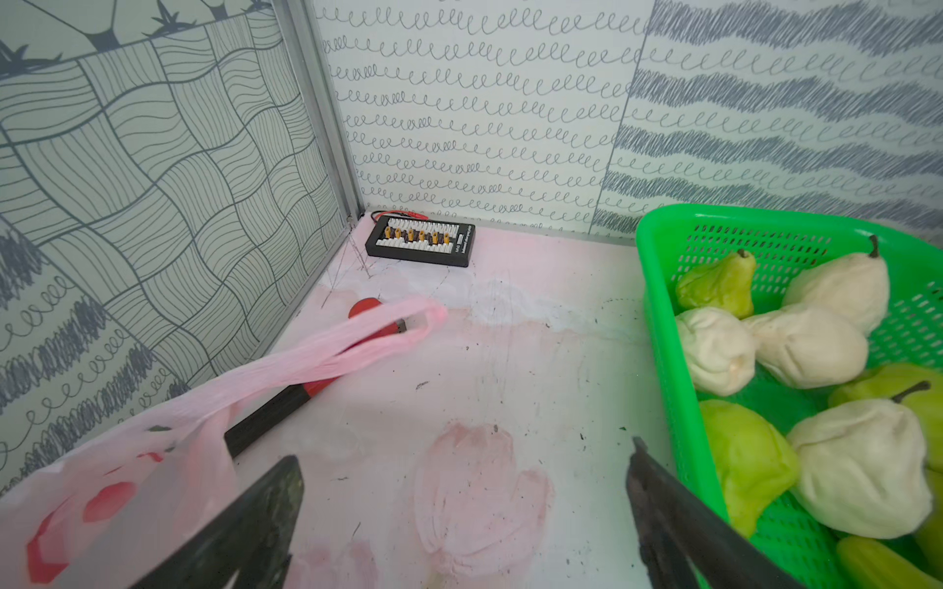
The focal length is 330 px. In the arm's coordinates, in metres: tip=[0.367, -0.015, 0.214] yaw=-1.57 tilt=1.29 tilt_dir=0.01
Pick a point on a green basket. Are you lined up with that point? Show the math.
Green basket: at (685, 236)
Spot straight below the gripper: (469, 587)
Offset right in the picture ≈ 0.236 m
Offset up in the picture ≈ 0.262 m
Picture right, in the arm's axes = (cos(yaw), sin(yaw)) = (cos(-1.57), sin(-1.57)) = (0.001, -1.000)
Picture up, in the arm's axes = (-sin(yaw), cos(yaw)) = (1.000, 0.001)
Move = offset right · picture right + offset up · picture up = 0.236 · (0.001, -1.000) + 0.262 · (1.000, 0.001) = (0.262, -0.236) m
Goal = tip + move = (0.367, -0.015) + (0.262, -0.236) = (0.629, -0.251) m
Distance to move = √(0.262² + (-0.236)²) = 0.353 m
Lined up (within 0.02 m)? 0.353 ≥ 0.02, so no
